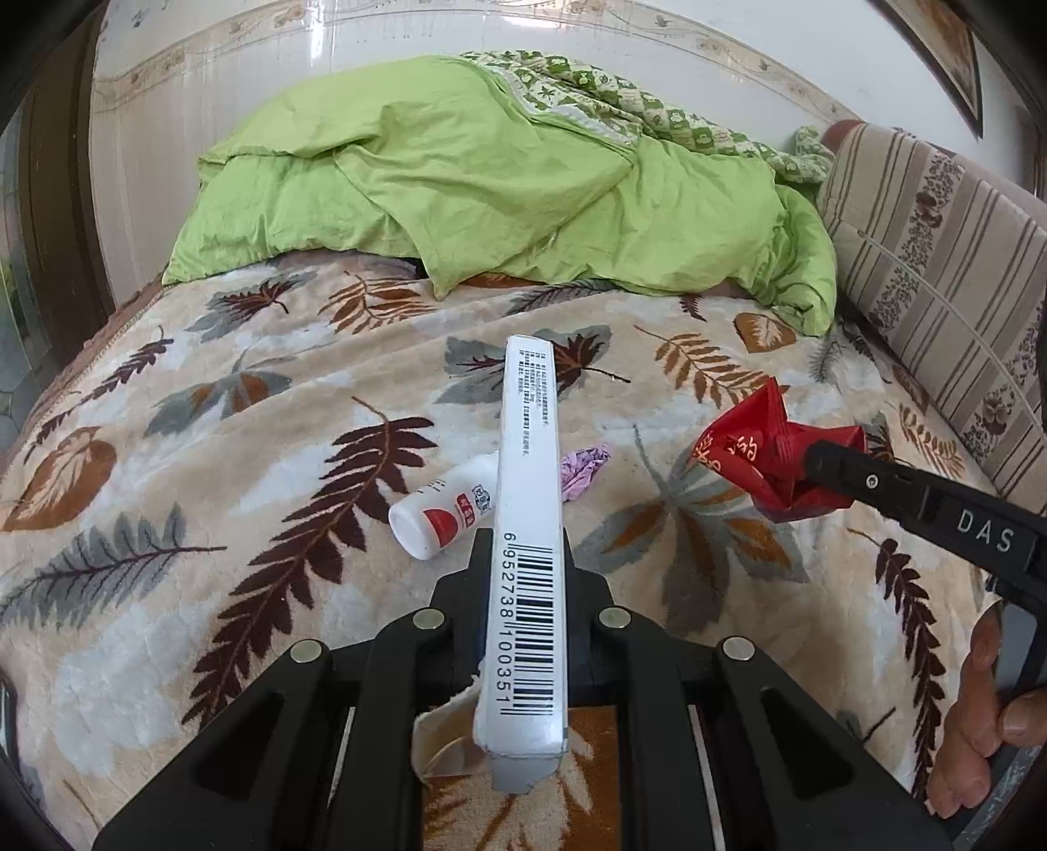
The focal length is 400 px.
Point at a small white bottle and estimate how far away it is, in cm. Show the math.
Pixel: (445, 511)
Endpoints: (436, 480), (467, 529)
Span in pixels = √((467 - 436)² + (529 - 480)²) = 58 px
Real span ≈ 2.7 cm
Depth = focal length · real span / span in pixels = 400 · 2.7 / 58 = 18.6 cm
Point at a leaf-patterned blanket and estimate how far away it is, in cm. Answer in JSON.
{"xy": [262, 459], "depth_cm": 20.7}
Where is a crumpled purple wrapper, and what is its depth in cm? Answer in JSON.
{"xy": [583, 469], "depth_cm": 22.2}
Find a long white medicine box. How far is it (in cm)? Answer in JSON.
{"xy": [531, 459], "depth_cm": 9.1}
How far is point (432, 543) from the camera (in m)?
0.170
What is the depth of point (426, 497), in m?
0.177
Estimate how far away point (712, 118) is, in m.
0.634
